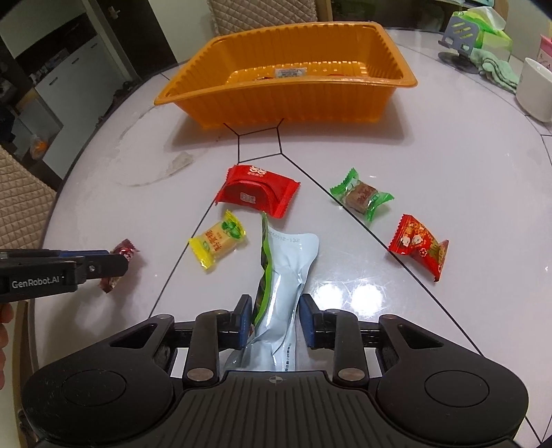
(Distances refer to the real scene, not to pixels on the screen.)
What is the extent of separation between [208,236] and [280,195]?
67 mm

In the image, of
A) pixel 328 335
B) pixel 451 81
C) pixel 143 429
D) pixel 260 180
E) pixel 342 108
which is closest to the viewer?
pixel 143 429

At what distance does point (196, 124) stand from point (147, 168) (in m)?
0.088

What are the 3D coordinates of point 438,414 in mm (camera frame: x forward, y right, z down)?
(37, 35, 38)

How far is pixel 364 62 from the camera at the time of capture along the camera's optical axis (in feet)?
1.019

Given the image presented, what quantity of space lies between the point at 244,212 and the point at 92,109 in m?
2.638

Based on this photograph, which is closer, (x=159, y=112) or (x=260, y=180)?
(x=260, y=180)

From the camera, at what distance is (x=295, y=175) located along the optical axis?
234 millimetres

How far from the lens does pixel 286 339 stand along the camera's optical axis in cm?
13.0

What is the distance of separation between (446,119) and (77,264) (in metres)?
0.393

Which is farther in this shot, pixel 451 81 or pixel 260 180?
pixel 451 81

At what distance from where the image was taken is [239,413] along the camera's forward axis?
0.045 meters

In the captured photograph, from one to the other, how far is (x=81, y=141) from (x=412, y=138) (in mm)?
2496

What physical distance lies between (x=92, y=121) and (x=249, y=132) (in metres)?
2.509

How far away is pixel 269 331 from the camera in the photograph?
0.128 m

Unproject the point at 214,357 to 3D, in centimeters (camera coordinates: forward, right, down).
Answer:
(6.5, -1.7, 3.3)

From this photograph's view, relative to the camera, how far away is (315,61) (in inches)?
13.08

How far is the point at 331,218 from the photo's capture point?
207mm

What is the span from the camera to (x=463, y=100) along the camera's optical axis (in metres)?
0.251

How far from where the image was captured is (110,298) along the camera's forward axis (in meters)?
0.214

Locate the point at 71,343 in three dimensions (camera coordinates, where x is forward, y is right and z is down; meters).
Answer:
(0.199, -0.225, 0.116)

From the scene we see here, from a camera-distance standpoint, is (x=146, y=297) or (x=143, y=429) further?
(x=146, y=297)

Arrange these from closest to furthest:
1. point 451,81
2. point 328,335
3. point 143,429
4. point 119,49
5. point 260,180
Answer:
point 143,429, point 328,335, point 260,180, point 451,81, point 119,49
